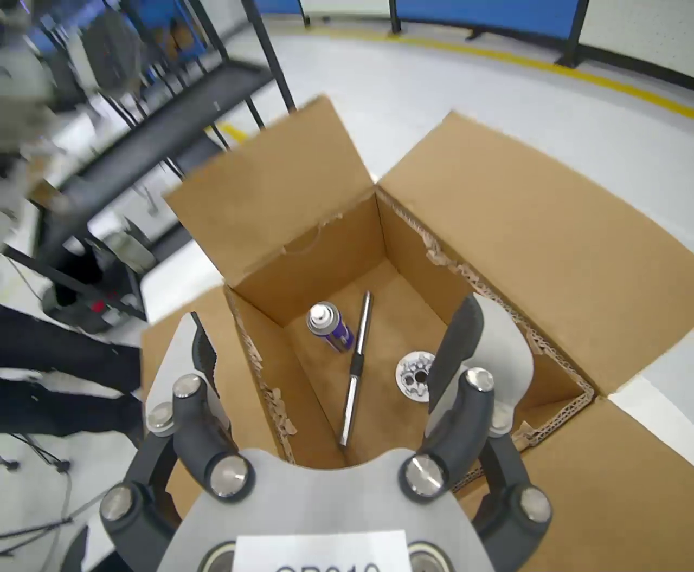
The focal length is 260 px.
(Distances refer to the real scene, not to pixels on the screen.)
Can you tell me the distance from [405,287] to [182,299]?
1.458 ft

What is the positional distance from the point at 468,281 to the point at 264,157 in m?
0.26

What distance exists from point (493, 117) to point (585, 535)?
182.4 cm

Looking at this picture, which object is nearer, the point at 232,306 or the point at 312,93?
the point at 232,306

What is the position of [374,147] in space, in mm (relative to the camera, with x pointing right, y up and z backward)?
(222, 839, -1537)

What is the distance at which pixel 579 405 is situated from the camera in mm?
183

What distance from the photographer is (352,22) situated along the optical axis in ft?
8.28

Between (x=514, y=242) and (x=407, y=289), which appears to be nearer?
(x=514, y=242)

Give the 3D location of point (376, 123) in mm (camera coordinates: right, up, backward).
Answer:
(249, 1049, -1634)

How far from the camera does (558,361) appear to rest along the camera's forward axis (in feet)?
0.64

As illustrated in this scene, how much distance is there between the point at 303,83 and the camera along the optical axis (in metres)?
2.16

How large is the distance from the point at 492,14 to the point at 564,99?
866 millimetres

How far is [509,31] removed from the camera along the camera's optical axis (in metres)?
1.57

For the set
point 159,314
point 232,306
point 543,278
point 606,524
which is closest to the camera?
point 606,524

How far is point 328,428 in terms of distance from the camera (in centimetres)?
35.1

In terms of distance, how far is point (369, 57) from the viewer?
2073 mm

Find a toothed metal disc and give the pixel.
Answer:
(413, 374)

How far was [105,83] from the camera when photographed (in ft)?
0.54
